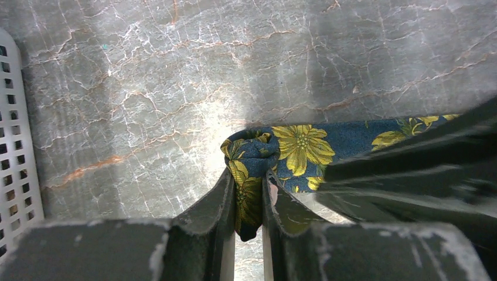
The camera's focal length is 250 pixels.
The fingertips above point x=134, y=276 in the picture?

Yes.

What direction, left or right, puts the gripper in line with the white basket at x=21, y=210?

Left.

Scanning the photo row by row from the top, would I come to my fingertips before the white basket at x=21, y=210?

Yes.

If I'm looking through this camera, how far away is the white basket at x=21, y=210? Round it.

Approximately 17 centimetres.

